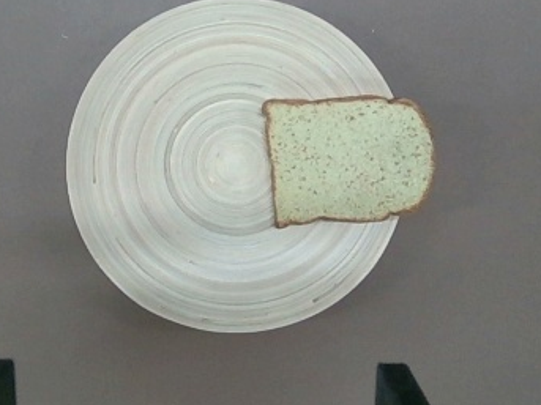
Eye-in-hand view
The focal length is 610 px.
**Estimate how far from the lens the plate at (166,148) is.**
approximately 55.8 centimeters

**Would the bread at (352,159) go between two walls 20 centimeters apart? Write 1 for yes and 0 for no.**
1

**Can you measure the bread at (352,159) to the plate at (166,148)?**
approximately 16.7 centimeters

